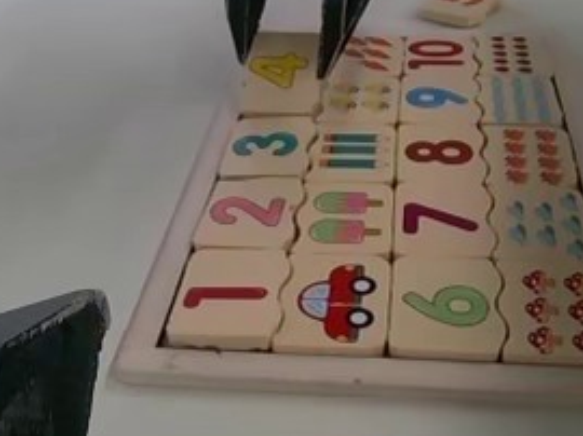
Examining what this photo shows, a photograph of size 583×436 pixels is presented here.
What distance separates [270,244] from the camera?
235 mm

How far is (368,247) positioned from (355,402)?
51 mm

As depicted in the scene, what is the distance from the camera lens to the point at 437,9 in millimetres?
367

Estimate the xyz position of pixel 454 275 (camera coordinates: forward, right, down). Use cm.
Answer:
(22.1, 4.3, 1.5)

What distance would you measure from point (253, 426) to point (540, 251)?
93 millimetres

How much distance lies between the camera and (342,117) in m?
0.29

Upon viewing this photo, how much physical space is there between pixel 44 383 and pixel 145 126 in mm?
229

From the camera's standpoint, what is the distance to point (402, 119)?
28.9cm

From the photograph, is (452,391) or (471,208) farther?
(471,208)

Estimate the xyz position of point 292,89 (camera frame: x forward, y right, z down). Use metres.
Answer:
(0.312, 0.000, -0.047)

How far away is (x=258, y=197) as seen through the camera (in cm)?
25.4

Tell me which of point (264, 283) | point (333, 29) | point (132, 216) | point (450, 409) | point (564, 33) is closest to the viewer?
point (450, 409)

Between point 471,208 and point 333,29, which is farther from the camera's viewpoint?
point 333,29

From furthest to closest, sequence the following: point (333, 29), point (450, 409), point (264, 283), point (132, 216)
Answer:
point (333, 29) > point (132, 216) > point (264, 283) > point (450, 409)

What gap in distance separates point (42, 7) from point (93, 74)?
8.2 centimetres

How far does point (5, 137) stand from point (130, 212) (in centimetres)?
7.3

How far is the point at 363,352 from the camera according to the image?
0.20m

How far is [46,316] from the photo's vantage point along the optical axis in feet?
0.29

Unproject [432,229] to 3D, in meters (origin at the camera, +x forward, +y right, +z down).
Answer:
(0.238, 0.040, 0.003)

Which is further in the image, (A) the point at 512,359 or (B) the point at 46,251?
(B) the point at 46,251

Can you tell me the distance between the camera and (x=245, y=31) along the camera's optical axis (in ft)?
1.06

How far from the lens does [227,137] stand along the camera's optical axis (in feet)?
0.95

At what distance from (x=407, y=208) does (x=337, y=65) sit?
0.10m
